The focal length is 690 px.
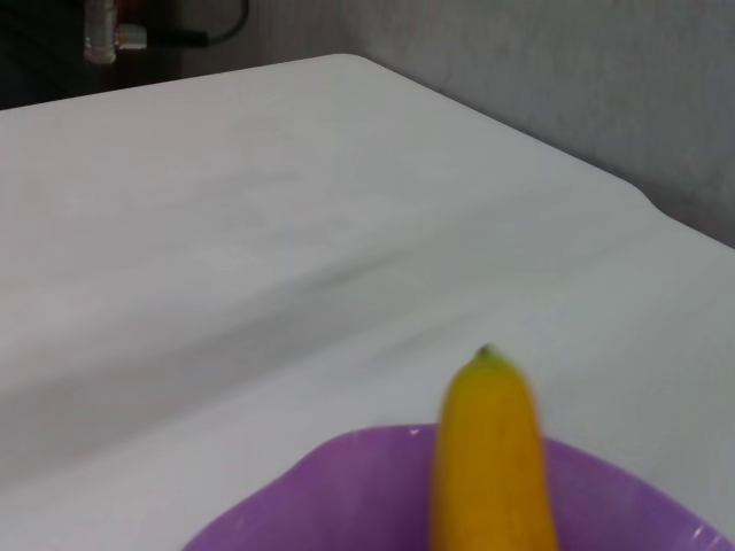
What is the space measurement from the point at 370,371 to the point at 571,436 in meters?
0.113

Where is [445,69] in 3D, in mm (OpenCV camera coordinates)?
(77, -230, 771)

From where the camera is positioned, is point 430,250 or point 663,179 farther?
point 663,179

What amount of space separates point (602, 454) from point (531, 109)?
426mm

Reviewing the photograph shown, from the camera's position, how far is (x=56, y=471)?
31.8 centimetres

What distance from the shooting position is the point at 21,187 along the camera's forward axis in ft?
1.697

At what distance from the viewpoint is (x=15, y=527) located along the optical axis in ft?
0.962

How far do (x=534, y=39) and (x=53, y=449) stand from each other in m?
0.546

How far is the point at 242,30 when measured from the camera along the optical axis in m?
1.090

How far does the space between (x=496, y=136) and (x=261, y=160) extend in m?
0.239

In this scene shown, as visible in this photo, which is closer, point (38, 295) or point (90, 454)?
point (90, 454)

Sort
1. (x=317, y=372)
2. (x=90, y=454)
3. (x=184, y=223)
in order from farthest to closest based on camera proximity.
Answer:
(x=184, y=223) → (x=317, y=372) → (x=90, y=454)

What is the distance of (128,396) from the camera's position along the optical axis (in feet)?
1.180

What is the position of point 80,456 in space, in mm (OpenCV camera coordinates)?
(-137, 83, 326)

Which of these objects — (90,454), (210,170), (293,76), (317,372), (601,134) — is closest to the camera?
(90,454)

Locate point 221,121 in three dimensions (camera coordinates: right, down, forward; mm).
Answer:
(-144, -146, 653)

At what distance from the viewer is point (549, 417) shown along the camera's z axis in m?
0.376

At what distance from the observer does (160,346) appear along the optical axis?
39.3 centimetres

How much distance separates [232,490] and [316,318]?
13.3cm

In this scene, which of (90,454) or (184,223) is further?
(184,223)

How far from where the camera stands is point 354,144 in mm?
641

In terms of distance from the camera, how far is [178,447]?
336mm

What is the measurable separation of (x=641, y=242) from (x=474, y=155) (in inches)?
6.99
